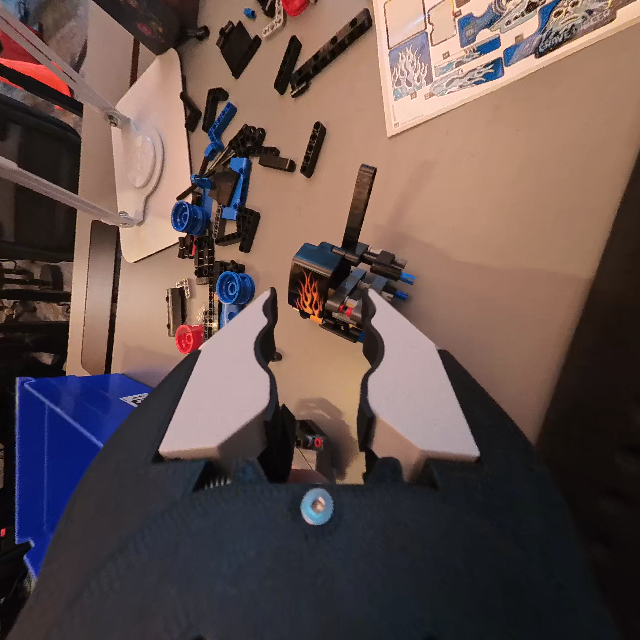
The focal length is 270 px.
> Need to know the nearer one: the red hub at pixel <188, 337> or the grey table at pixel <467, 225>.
grey table
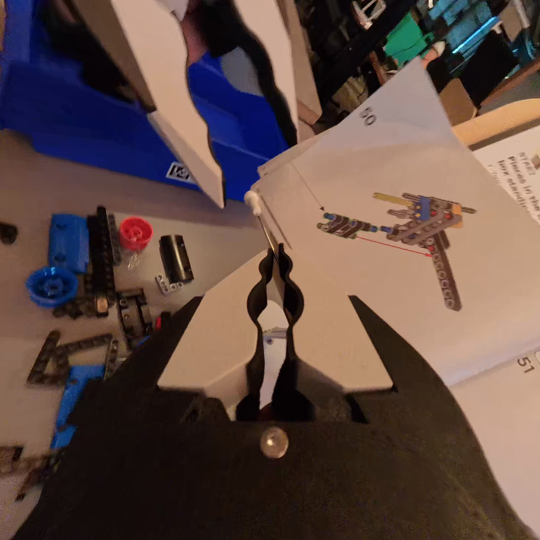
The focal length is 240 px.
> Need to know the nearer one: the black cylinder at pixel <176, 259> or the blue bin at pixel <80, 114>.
blue bin
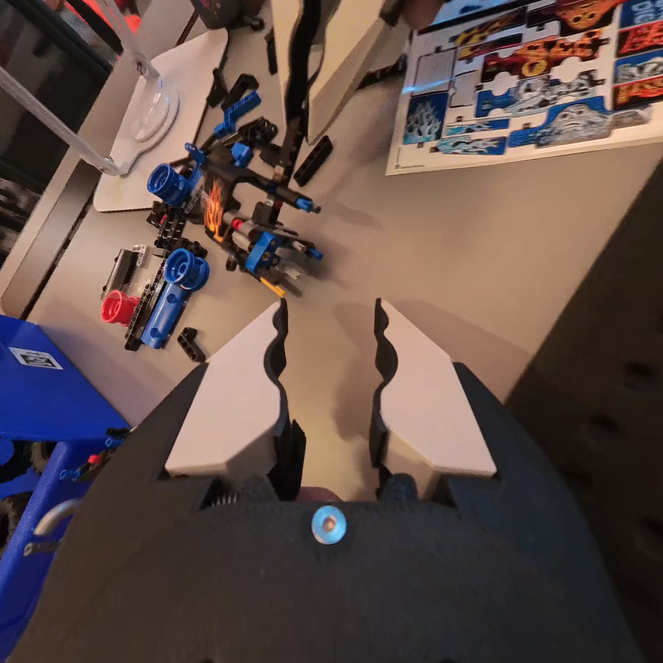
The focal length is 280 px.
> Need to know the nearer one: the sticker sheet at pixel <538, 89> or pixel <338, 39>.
pixel <338, 39>
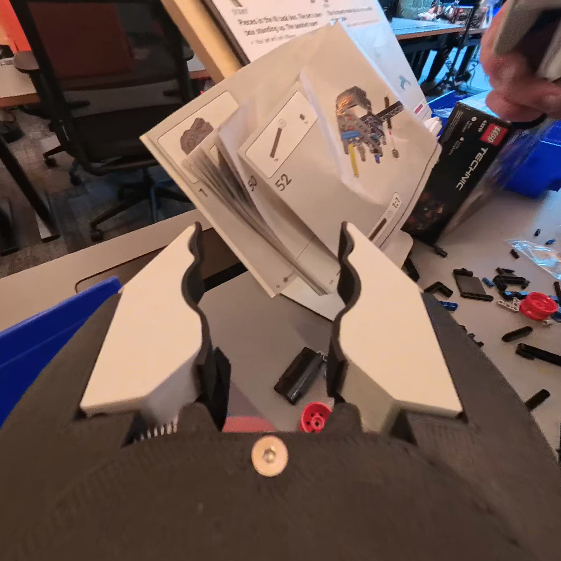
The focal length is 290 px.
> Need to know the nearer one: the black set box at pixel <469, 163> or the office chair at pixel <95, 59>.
black set box
